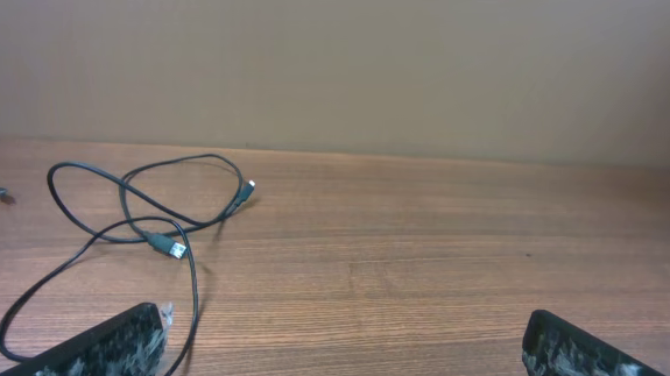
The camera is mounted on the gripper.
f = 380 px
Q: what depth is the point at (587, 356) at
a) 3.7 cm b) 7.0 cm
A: b) 7.0 cm
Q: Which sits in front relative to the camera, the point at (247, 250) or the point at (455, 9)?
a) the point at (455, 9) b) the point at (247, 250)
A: b) the point at (247, 250)
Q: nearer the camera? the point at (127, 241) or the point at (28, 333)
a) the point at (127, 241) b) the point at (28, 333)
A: b) the point at (28, 333)
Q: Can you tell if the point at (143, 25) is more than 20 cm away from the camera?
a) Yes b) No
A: a) Yes
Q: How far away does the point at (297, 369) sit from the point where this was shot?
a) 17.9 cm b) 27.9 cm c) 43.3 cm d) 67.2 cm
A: b) 27.9 cm
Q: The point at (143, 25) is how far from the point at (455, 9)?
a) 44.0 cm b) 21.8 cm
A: a) 44.0 cm
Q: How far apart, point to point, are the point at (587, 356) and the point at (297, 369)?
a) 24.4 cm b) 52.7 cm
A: a) 24.4 cm
